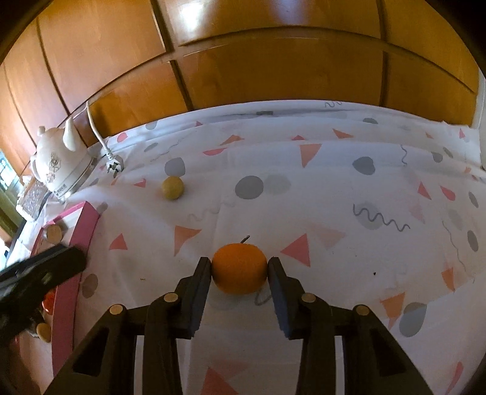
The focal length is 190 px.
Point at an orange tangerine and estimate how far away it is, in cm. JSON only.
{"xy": [238, 268], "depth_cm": 11.0}
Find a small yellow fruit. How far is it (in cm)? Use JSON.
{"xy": [172, 187], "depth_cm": 19.7}
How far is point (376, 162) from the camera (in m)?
0.173
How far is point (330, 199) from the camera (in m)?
0.167
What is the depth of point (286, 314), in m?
0.072
